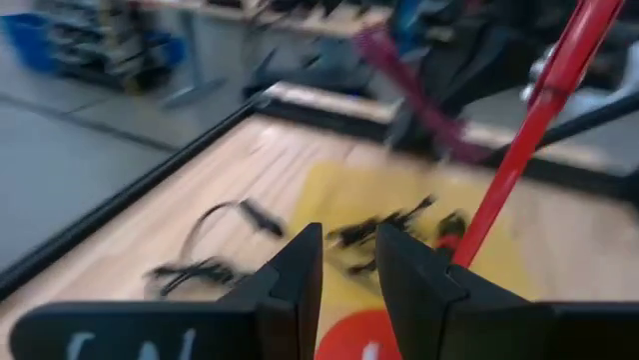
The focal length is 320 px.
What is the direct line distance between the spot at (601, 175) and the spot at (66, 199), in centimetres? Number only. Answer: 218.4
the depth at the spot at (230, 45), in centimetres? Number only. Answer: 393.1
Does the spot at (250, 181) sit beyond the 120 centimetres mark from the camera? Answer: No
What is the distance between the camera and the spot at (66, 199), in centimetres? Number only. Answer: 170.5
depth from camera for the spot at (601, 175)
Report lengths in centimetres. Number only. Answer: 57.3
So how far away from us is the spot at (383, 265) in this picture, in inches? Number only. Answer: 3.8
